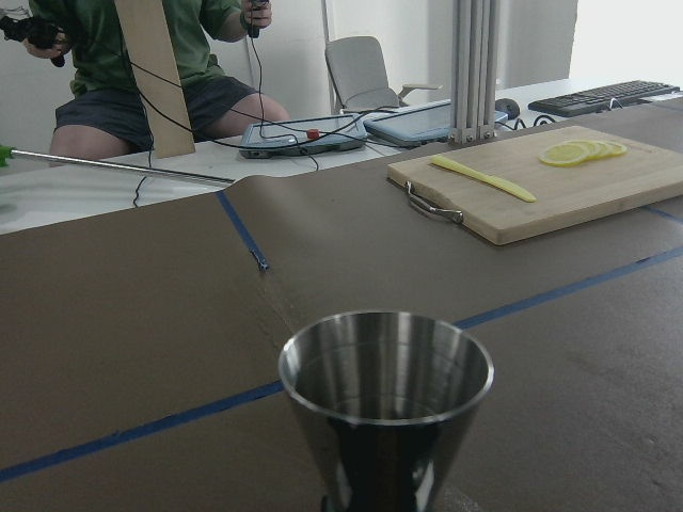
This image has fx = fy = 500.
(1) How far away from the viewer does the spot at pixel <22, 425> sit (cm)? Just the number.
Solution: 31.6
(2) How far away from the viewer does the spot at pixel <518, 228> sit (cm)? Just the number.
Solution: 47.5
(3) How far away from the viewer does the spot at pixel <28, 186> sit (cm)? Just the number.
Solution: 108.3
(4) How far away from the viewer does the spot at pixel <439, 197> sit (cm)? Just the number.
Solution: 55.7
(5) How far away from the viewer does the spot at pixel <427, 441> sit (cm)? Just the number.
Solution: 16.0
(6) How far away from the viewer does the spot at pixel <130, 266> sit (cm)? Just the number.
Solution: 49.6
